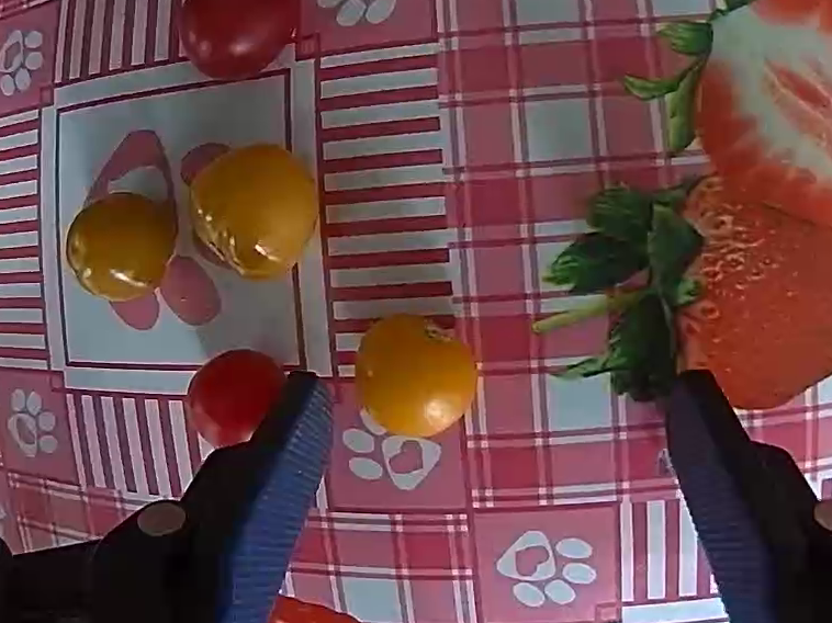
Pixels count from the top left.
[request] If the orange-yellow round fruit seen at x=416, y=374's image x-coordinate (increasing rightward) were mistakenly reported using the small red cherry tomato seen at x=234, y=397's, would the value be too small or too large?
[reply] too small
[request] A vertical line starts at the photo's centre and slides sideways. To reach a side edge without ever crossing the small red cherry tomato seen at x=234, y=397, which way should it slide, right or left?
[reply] right
